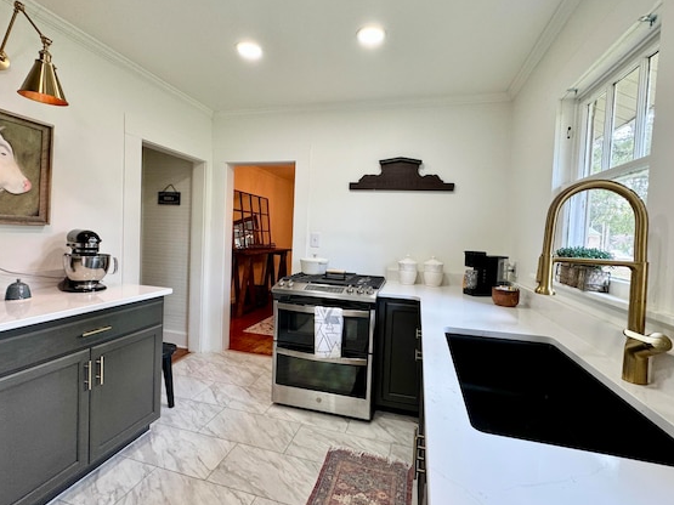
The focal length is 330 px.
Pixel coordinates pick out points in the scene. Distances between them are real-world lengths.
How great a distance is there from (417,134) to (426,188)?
50 cm

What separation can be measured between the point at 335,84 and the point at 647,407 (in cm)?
262

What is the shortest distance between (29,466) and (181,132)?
2518mm

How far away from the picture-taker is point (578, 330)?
53.7 inches

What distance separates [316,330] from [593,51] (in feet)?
7.03

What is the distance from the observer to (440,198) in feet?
9.41

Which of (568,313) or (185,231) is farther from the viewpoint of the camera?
(185,231)

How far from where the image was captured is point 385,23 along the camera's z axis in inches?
72.0

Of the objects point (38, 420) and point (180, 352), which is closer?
point (38, 420)

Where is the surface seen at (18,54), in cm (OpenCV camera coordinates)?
(-173, -108, 175)

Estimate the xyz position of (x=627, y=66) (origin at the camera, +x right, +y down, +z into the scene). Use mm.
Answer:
(1223, -786, 1362)

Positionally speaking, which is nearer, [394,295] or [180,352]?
[394,295]

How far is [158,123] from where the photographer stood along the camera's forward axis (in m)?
2.69

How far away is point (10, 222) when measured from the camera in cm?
175

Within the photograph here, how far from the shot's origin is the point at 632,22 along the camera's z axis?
1176mm

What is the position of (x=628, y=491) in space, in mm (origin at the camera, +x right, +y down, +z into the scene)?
(462, 378, 526)

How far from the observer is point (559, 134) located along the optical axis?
5.88ft

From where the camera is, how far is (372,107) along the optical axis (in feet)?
9.65

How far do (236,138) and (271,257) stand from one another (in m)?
2.72

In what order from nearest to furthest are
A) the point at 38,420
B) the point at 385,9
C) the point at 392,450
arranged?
the point at 38,420
the point at 385,9
the point at 392,450

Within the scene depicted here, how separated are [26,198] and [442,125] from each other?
295cm

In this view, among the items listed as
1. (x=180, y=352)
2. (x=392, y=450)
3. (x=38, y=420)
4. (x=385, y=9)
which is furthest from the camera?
(x=180, y=352)

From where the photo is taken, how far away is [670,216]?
0.95 meters
